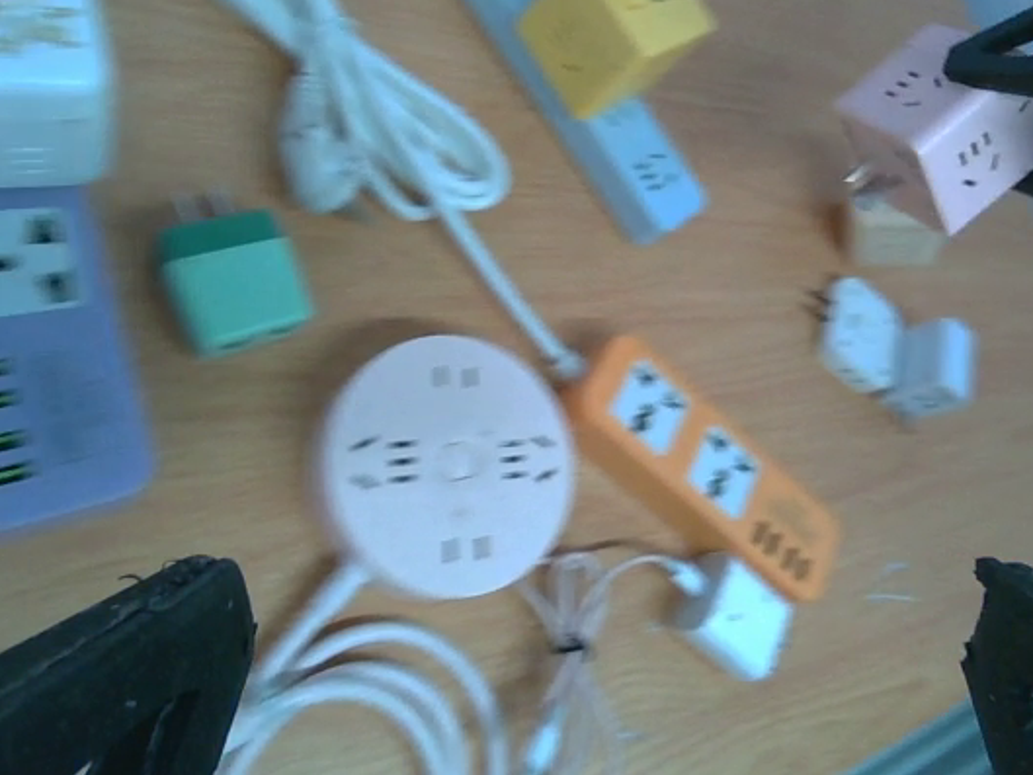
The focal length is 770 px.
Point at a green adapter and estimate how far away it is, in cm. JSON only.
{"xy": [235, 284], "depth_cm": 26.7}
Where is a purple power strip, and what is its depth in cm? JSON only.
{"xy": [65, 430], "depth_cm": 22.3}
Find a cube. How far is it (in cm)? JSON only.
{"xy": [619, 10], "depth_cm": 33.4}
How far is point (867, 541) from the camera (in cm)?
44.7
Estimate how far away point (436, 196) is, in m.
0.33
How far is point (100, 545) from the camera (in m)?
0.24
